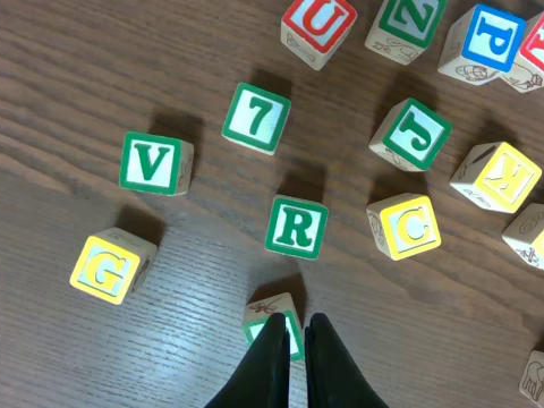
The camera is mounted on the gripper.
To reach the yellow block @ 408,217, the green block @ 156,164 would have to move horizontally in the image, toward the right.
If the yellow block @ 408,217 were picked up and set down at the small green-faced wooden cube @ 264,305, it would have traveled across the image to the left.
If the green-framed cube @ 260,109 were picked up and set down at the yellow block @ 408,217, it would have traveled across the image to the right.
